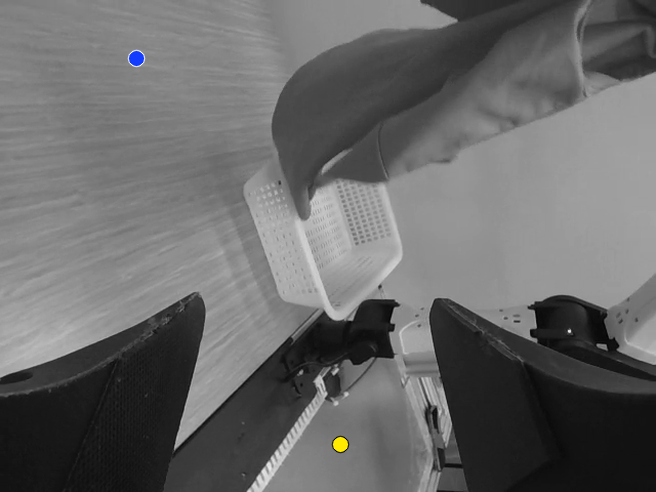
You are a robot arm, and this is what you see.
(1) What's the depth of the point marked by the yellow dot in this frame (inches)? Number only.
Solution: 26.6
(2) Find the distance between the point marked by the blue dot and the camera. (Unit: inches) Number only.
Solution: 19.4
